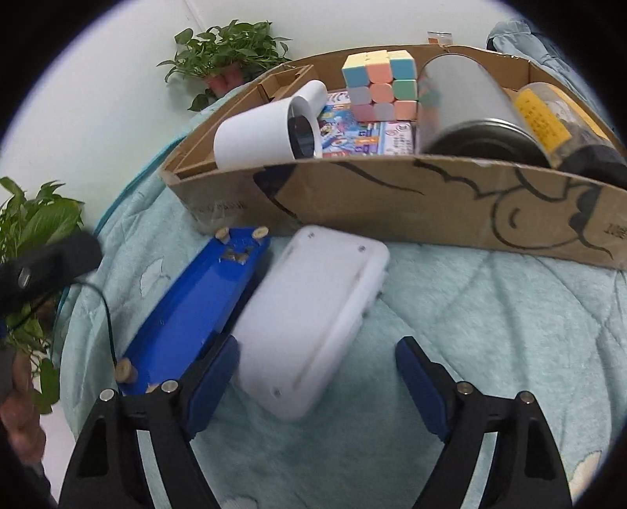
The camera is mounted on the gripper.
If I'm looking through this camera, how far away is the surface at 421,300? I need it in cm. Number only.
13.3
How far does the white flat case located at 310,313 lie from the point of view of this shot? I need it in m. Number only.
0.127
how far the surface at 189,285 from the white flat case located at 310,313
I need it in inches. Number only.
3.4
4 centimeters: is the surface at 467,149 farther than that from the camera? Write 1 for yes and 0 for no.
1
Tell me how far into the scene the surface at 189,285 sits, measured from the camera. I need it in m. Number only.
0.147
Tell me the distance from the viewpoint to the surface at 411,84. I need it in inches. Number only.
5.6
